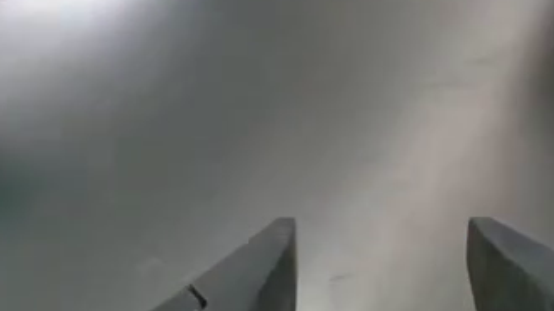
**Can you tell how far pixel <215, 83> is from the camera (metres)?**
~0.353 metres

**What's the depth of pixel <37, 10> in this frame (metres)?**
~0.414 metres

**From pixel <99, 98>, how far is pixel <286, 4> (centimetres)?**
~14.4 centimetres

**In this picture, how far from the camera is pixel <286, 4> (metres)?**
~0.394 metres

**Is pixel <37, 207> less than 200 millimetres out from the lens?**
no

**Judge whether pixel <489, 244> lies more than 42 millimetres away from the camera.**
yes

